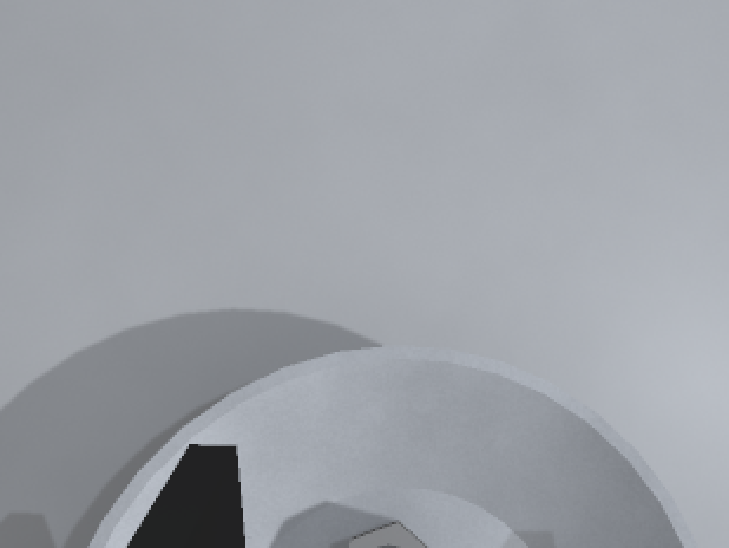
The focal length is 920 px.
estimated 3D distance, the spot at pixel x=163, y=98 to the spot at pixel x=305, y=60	4 cm.
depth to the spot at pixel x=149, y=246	24 cm.
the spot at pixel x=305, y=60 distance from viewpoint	25 cm.
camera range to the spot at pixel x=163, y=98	25 cm.
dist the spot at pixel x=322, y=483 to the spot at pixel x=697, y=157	13 cm.
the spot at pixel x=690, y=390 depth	23 cm.
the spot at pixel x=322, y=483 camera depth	22 cm.
